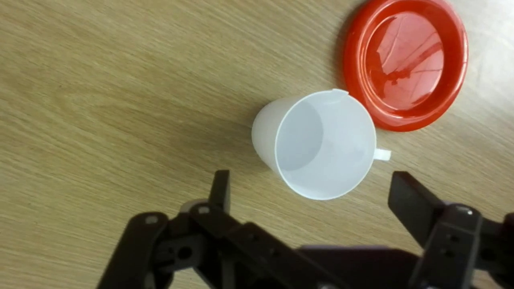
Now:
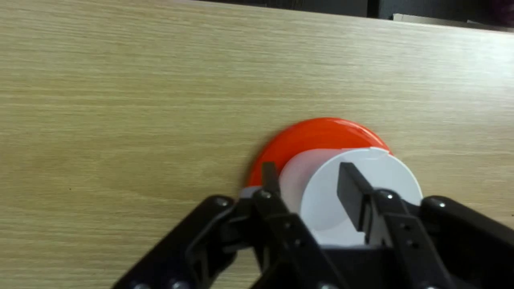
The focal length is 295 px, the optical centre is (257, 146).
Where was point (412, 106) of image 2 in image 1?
out of view
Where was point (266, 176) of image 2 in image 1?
on the gripper
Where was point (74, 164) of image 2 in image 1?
out of view
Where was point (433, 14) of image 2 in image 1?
out of view
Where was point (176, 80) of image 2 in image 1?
out of view
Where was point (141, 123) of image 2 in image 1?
out of view
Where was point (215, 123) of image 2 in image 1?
out of view
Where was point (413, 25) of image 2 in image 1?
out of view
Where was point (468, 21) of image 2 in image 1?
out of view
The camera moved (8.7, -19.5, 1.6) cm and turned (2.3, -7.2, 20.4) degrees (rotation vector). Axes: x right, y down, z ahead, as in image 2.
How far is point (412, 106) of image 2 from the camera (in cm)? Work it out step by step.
Match in image 1: out of view, so can't triangulate
Depth by eye ≈ 26.6 cm
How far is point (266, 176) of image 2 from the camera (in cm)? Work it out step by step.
Match in image 1: it moves with the camera, so can't triangulate
Depth by eye ≈ 14.8 cm
